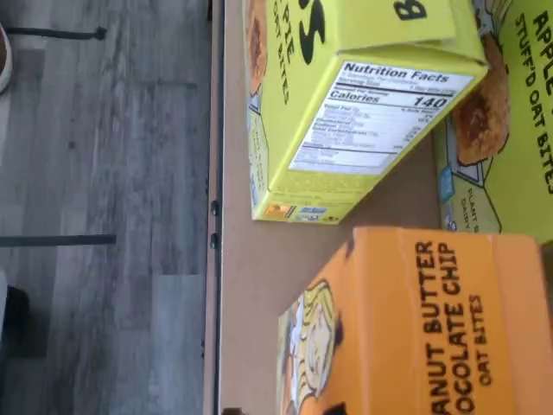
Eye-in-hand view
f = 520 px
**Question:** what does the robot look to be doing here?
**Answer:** It looks like it's handling or approaching packaged snack boxes on a flat surface, though the exact step isn't clear.

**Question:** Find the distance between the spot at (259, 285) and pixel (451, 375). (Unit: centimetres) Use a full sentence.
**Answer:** Pixel (451, 375) lies at a distance from the spot at (259, 285) of about 16.2 centimetres.

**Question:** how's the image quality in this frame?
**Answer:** It's lit well enough to read the larger print, but the fine text is soft.

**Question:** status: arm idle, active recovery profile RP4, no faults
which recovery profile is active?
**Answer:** RP4

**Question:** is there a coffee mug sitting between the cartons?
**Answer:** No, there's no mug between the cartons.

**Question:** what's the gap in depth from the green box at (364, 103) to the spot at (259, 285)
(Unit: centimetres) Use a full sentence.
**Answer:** Compared with the green box at (364, 103), the spot at (259, 285) is farther from the lens by 10.3 centimetres.

